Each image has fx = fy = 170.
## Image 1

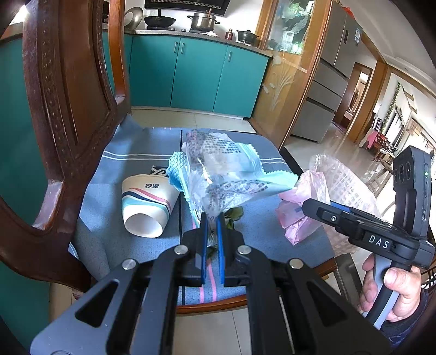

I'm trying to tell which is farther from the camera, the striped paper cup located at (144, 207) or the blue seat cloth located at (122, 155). blue seat cloth
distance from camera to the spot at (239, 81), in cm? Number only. 139.8
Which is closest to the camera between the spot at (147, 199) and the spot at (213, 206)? spot at (213, 206)
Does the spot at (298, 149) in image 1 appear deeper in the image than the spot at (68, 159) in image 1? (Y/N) Y
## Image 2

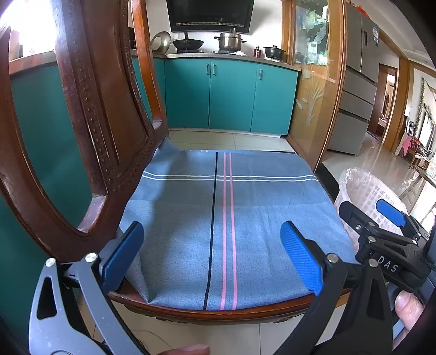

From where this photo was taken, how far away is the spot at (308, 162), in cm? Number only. 122.8
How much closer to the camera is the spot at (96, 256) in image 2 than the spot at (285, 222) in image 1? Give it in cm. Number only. 12.3
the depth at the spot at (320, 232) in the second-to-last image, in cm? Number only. 25.1
